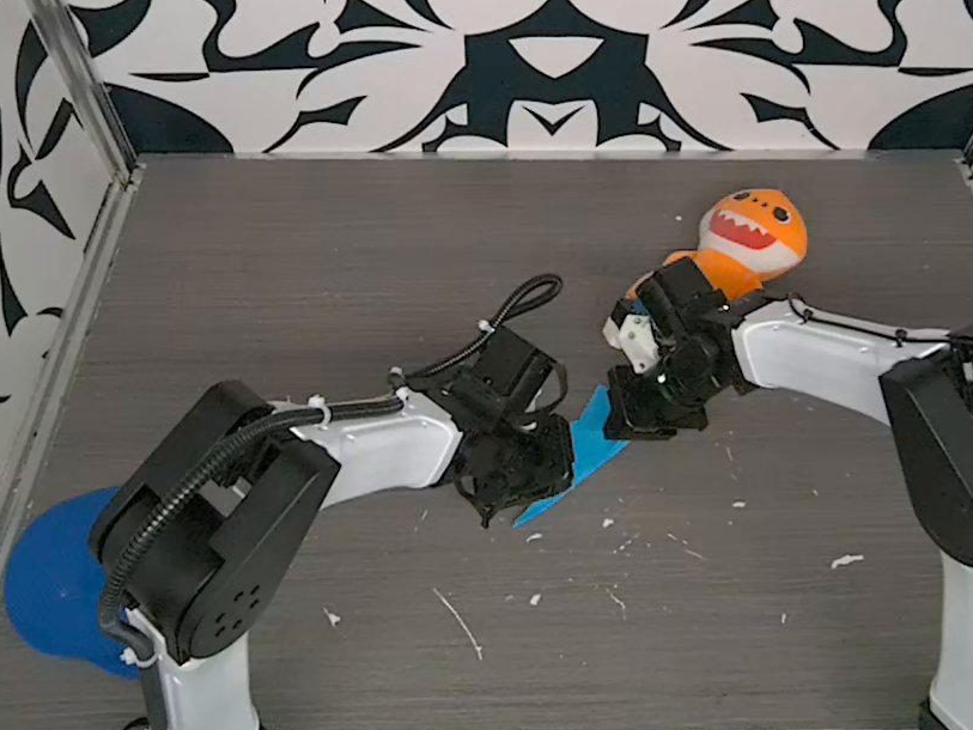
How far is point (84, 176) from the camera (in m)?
1.258
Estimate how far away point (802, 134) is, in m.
1.276
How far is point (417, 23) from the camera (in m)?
1.132
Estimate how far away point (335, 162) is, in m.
1.250
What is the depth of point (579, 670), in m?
0.827
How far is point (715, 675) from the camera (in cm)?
82.5
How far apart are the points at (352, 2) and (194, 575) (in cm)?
78.6
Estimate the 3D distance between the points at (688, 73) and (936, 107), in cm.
34.8
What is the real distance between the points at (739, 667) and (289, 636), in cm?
41.8
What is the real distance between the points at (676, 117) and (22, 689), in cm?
98.2
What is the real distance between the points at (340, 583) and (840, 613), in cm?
47.9
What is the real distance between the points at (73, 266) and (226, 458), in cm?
85.5
